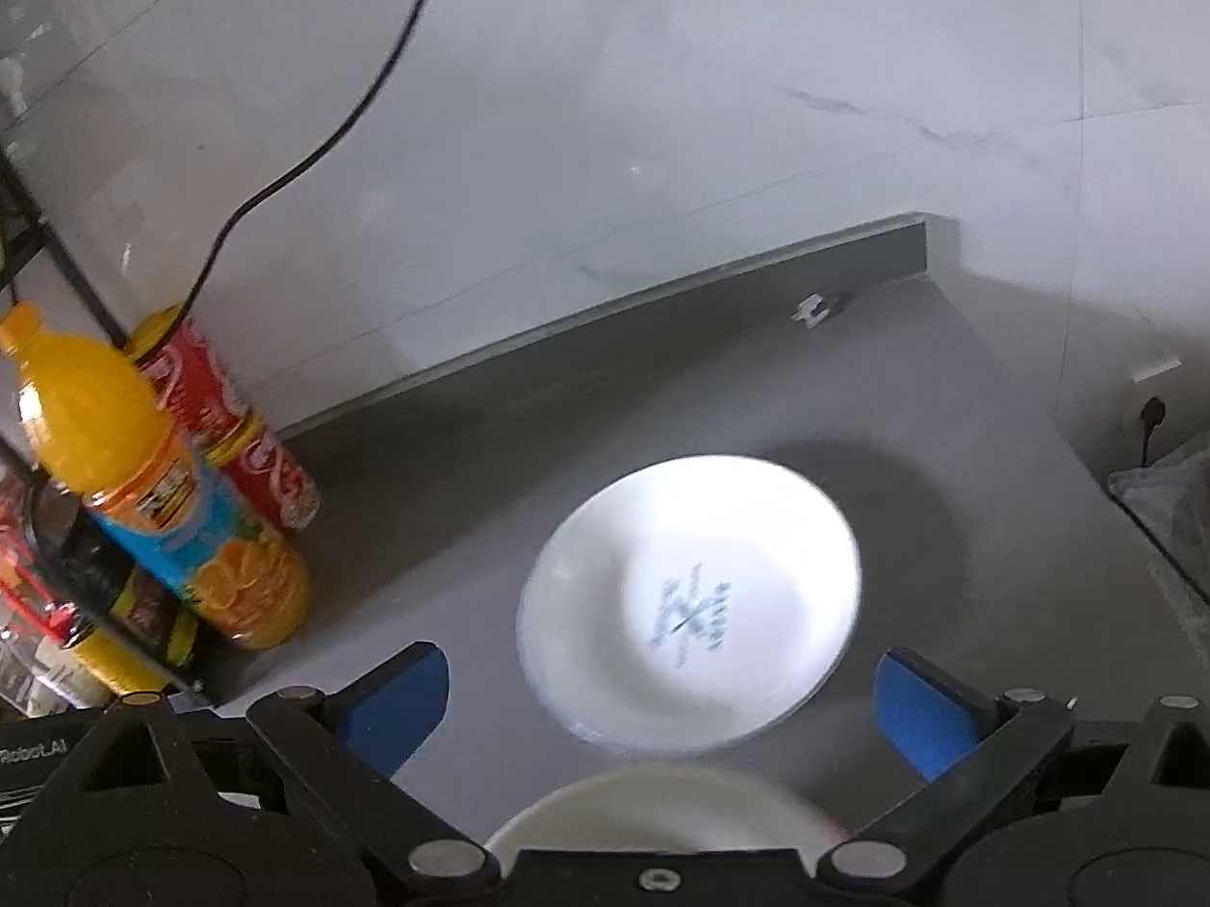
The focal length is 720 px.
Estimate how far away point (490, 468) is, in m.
0.52
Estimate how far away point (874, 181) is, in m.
0.49
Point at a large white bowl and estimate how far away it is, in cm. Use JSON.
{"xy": [689, 607], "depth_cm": 38.6}
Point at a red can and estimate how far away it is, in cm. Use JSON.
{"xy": [262, 467], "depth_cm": 49.1}
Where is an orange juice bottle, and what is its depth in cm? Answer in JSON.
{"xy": [96, 424], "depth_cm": 31.5}
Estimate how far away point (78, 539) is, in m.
0.37
